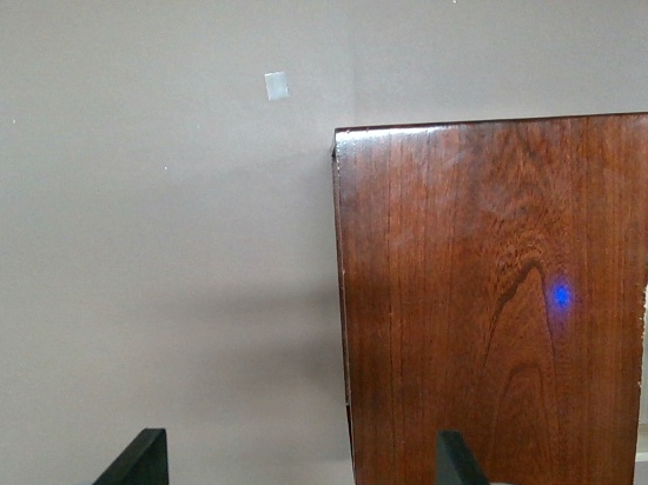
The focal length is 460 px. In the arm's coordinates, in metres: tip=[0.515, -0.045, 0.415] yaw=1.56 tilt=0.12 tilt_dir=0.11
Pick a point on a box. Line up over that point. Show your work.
Box: pixel (493, 310)
Spot straight below the gripper: (318, 248)
Error right in the image ≈ 0.147 m
Error up in the image ≈ -0.020 m
Image right, in the arm's axes = (cos(yaw), sin(yaw)) = (cos(1.56), sin(1.56)) = (0.011, 1.000)
Image up, in the arm's axes = (-sin(yaw), cos(yaw)) = (-1.000, 0.011)
Move = error right × image right + error up × image up = 0.147 × (0.011, 1.000) + (-0.020) × (-1.000, 0.011) = (0.022, 0.147) m
Goal = tip + move = (0.515, -0.045) + (0.022, 0.147) = (0.537, 0.102) m
Distance to move = √(0.022² + 0.147²) = 0.149 m
Lined up already (within 0.02 m)? 0.149 ≥ 0.02, so no
